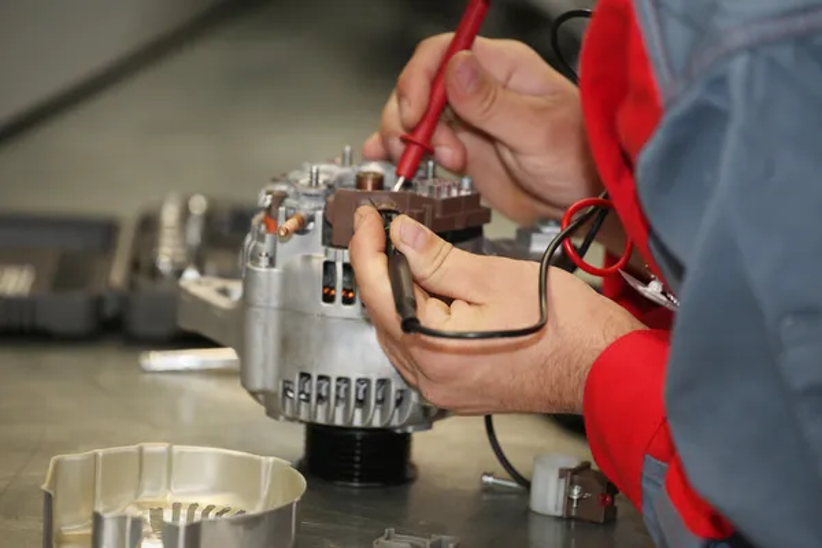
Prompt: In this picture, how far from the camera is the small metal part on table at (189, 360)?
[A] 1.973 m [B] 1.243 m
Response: B

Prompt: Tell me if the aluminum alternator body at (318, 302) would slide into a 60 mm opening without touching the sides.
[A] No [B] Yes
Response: A

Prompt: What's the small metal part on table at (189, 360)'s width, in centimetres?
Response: 1.2 cm

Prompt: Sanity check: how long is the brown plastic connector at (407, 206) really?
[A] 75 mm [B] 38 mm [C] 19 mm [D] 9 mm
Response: A

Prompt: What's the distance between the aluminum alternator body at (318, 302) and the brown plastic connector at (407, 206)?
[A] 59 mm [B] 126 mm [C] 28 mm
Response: A

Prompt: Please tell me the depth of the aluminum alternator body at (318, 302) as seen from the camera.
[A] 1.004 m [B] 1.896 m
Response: A

